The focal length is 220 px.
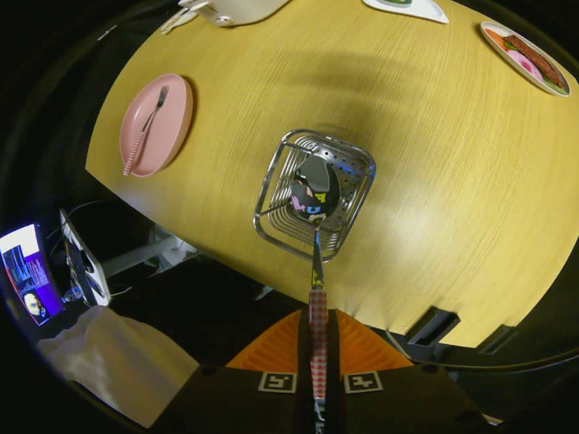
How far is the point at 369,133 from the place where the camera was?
0.23m

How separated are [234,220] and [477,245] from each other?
33.2 centimetres

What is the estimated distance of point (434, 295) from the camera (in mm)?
239

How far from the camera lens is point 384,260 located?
253mm

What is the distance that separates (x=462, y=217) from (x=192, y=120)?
1.341ft

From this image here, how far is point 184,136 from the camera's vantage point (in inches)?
11.80

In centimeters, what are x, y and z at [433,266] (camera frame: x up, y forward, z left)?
(-7.0, 23.3, -17.8)

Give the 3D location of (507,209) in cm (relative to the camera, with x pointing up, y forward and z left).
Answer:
(1.6, 18.4, -27.2)

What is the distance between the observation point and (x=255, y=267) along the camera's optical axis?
1.058 feet

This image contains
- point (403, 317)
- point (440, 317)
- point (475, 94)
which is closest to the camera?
point (475, 94)

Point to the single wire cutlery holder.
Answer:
(350, 177)

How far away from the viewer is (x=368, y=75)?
0.21 m

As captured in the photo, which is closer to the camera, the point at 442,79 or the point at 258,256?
the point at 442,79

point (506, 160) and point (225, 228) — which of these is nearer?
point (506, 160)

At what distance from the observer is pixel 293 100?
0.809 feet

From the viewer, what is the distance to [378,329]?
0.28m

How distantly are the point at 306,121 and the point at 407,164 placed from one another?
0.433ft

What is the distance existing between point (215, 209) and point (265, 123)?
154 mm
